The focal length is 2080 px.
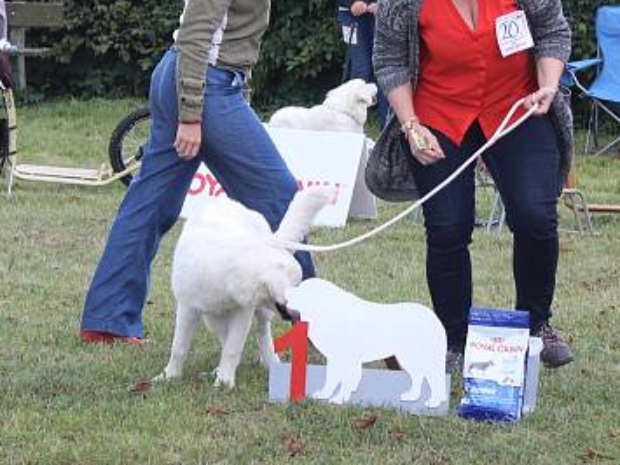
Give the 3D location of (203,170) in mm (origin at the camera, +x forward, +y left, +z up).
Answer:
(10792, 553, 322)

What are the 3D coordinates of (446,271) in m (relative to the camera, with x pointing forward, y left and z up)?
(7.00, -0.46, -0.13)

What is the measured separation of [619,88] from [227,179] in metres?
6.84

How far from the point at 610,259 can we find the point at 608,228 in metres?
0.93

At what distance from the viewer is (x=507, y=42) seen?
6550 millimetres

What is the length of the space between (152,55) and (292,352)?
956 centimetres

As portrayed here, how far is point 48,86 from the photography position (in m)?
16.5

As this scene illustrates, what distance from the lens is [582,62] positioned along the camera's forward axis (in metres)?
13.8

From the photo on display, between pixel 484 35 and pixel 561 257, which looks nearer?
pixel 484 35

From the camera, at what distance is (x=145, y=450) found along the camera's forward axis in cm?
616

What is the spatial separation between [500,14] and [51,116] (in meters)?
9.28

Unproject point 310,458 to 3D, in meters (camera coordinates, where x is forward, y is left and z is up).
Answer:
(6.07, 0.00, -0.66)

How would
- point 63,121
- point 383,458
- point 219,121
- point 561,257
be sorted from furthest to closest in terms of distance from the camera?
1. point 63,121
2. point 561,257
3. point 219,121
4. point 383,458

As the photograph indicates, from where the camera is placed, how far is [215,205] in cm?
676

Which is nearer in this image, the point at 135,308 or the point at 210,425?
the point at 210,425

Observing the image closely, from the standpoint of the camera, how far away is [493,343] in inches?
253

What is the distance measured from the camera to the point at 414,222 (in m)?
10.7

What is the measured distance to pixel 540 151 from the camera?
674cm

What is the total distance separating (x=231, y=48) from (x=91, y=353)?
1.21 metres

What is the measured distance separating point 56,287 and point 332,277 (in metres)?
1.20

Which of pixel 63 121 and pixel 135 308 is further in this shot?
pixel 63 121

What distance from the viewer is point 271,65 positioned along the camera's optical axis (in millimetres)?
15479

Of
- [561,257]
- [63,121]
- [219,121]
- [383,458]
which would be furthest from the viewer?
[63,121]
